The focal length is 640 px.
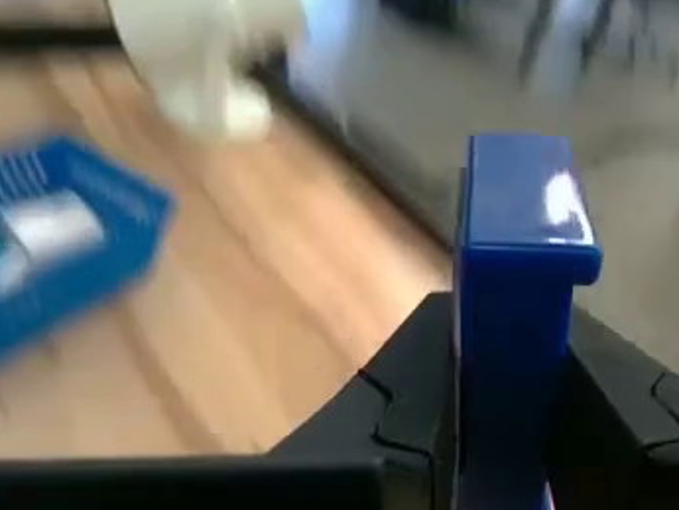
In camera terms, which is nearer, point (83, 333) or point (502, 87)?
point (83, 333)

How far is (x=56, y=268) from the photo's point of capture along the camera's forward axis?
0.365 meters

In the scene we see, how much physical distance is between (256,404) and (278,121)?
1.126 feet

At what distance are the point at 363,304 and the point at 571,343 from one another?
37.7cm

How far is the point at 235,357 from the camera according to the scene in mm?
402

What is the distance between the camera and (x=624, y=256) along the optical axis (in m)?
2.030

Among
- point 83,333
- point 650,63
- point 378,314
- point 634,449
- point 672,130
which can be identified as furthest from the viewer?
point 650,63

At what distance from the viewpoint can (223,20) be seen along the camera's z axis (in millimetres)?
534

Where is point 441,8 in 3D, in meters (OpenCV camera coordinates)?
(0.547, -1.312, 3.293)

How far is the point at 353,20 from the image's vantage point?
3.311m

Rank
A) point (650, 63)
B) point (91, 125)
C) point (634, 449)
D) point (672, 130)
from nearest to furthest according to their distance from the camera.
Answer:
point (634, 449), point (91, 125), point (672, 130), point (650, 63)

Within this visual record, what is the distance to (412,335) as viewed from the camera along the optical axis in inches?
3.43

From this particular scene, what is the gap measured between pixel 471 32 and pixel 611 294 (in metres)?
2.177

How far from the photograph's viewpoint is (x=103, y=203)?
17.71 inches

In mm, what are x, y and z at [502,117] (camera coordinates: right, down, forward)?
(724, -610, 2726)

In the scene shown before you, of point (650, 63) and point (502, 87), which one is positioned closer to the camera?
point (502, 87)

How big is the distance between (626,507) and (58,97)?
0.633 meters

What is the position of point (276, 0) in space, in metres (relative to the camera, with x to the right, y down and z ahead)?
(-0.052, -0.219, 0.552)

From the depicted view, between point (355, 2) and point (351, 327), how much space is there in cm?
344.4

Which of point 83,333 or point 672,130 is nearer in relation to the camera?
point 83,333

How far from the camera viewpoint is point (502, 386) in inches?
3.24

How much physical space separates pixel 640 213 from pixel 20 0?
2136mm

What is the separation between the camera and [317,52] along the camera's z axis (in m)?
2.891
